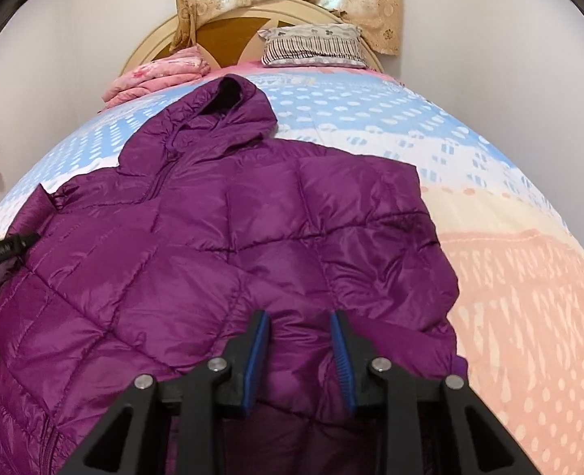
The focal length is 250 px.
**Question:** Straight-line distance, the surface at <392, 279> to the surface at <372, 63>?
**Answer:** I get 1.555 meters.

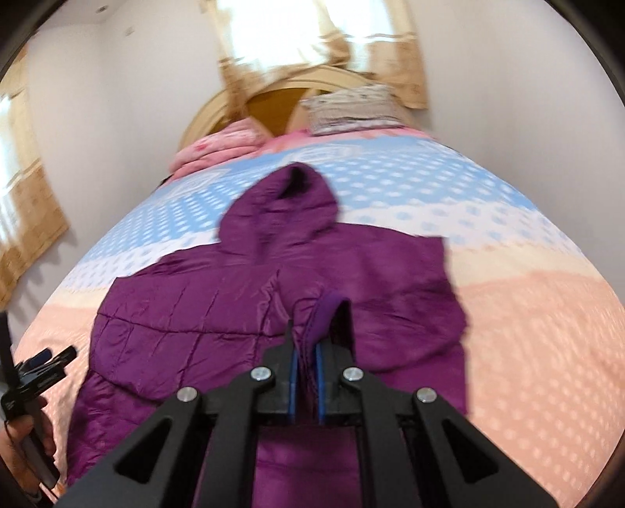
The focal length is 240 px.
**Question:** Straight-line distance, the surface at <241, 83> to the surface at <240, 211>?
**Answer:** I get 1.422 meters.

